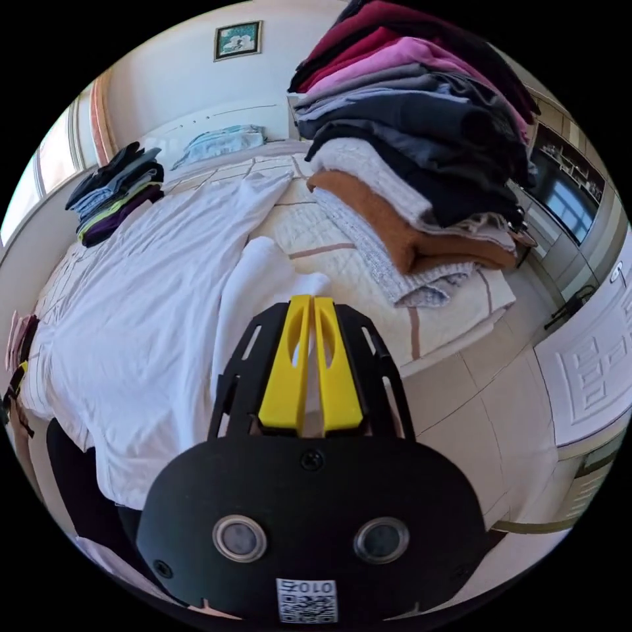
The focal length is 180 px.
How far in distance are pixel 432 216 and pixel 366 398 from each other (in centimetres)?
17.0

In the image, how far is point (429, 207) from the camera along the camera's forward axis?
0.126 meters

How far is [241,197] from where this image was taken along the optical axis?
0.372m

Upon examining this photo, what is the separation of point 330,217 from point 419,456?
1.142 feet

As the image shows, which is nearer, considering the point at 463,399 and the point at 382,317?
the point at 382,317

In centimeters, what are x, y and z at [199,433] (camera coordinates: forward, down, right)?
(15.3, 12.1, -12.7)

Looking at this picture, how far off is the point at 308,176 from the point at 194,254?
42.9 centimetres

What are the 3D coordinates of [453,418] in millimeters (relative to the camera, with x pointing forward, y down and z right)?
(669, 466, 657)

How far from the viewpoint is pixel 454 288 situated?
0.217 meters

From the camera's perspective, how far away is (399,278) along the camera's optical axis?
194mm

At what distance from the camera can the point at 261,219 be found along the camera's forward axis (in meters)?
0.303

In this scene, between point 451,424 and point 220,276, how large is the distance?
1.037 meters

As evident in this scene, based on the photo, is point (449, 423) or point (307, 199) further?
point (449, 423)

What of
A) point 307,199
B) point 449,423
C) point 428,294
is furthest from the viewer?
point 449,423

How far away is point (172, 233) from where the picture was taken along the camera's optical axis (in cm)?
29.0

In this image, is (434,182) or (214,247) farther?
(214,247)

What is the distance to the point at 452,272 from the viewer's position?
0.190 meters

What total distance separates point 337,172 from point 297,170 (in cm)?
38.4

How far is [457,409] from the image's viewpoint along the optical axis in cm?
68.8

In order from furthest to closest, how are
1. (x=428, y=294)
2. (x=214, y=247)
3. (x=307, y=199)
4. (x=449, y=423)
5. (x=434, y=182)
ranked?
(x=449, y=423), (x=307, y=199), (x=214, y=247), (x=428, y=294), (x=434, y=182)

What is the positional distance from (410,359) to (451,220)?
171mm

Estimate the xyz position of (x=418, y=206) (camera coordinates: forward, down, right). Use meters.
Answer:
(0.131, -0.102, 0.090)

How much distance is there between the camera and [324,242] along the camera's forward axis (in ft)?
0.845
